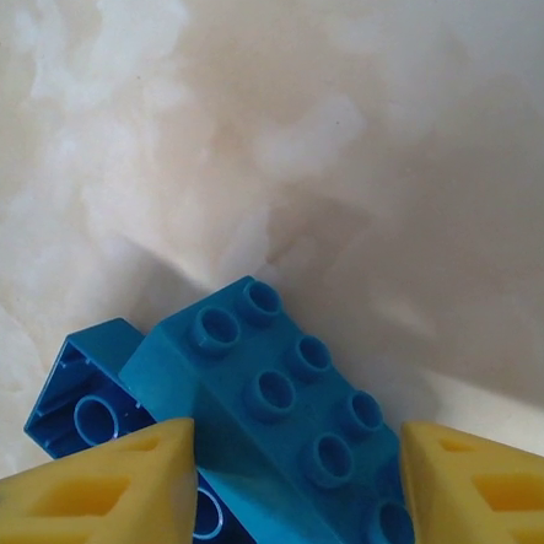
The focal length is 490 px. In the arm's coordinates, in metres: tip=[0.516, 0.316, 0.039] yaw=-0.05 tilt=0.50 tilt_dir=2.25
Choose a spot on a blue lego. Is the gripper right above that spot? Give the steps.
Blue lego: pixel (296, 450)
Where the gripper would land: (301, 444)
Gap right in the picture ≈ 0.002 m
Gap up in the picture ≈ 0.002 m
Picture right, in the arm's axes = (cos(yaw), sin(yaw)) = (cos(-0.05), sin(-0.05)) = (0.999, -0.050)
Picture up, in the arm's axes = (-sin(yaw), cos(yaw)) = (0.050, 0.999)
Move = gap right · picture right + gap up · picture up = 0.002 · (0.999, -0.050) + 0.002 · (0.050, 0.999) = (0.002, 0.002) m
Goal = tip + move = (0.516, 0.316) + (0.002, 0.002) = (0.518, 0.318) m
Distance to move = √(0.002² + 0.002²) = 0.003 m
Lined up (within 0.02 m)? 0.003 < 0.02, so yes
